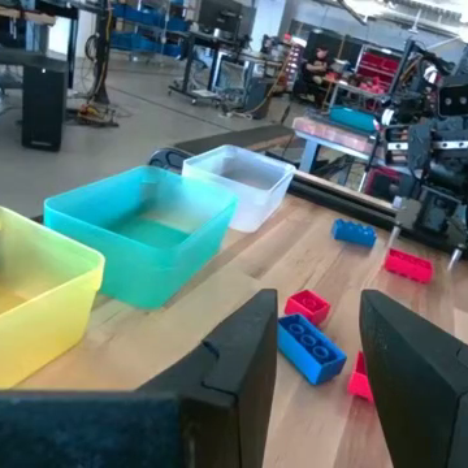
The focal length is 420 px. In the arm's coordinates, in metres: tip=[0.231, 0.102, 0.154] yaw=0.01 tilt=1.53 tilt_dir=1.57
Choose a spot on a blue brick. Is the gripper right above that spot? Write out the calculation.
Blue brick: at (308, 350)
Spot straight below the gripper: below the picture
Gap right in the picture ≈ 0.048 m
Gap up in the picture ≈ 0.195 m
Picture right, in the arm's axes = (cos(yaw), sin(yaw)) = (cos(0.01), sin(0.01)) = (1.000, 0.010)
Picture up, in the arm's axes = (-sin(yaw), cos(yaw)) = (-0.010, 1.000)
Move = gap right · picture right + gap up · picture up = 0.048 · (1.000, 0.010) + 0.195 · (-0.010, 1.000) = (0.046, 0.195) m
Target = tip + move = (0.231, 0.102) + (0.046, 0.195) = (0.277, 0.297) m
Length of the move = √(0.046² + 0.195²) = 0.200 m
Lined up (within 0.02 m)? 0.200 ≥ 0.02, so no
